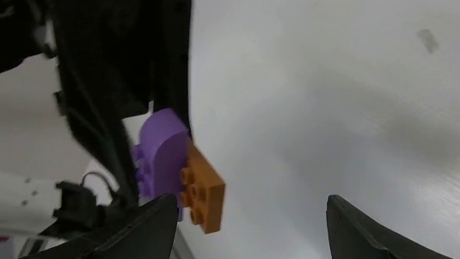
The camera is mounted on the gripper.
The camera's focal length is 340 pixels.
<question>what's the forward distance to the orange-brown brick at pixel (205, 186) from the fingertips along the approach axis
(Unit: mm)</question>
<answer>16 millimetres</answer>
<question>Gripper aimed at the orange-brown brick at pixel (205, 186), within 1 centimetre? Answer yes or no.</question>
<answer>no</answer>
